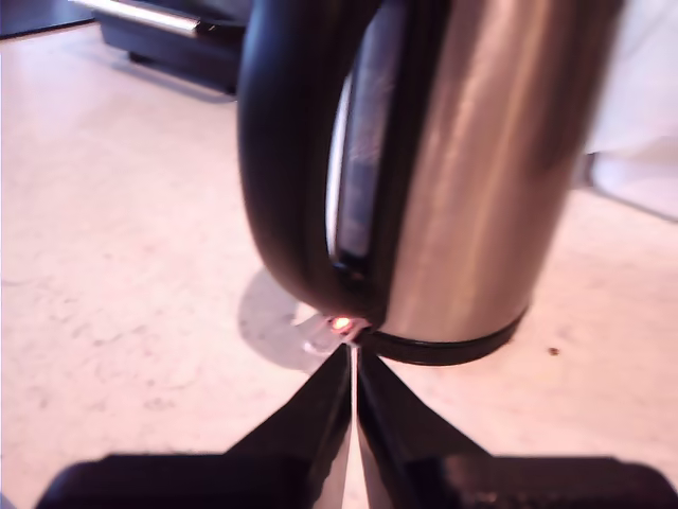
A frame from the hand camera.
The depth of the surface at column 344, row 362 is 116 mm.
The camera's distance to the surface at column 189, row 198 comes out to 421 mm.
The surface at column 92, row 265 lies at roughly 344 mm from the camera.
